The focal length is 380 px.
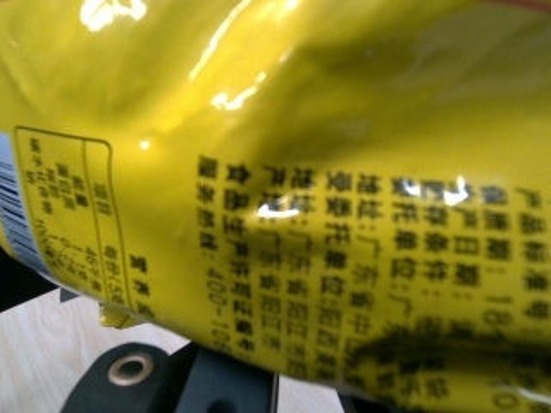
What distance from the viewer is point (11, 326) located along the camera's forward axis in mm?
328

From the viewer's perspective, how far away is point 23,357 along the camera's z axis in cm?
28.6

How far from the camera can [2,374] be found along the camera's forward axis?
0.271 meters

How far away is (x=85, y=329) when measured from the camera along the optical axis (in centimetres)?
30.8

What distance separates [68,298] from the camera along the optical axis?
0.357 meters

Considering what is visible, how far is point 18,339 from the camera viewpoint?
0.309 meters

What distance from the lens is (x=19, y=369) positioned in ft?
0.899

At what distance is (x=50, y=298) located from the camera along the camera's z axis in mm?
360

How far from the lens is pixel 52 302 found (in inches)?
13.98
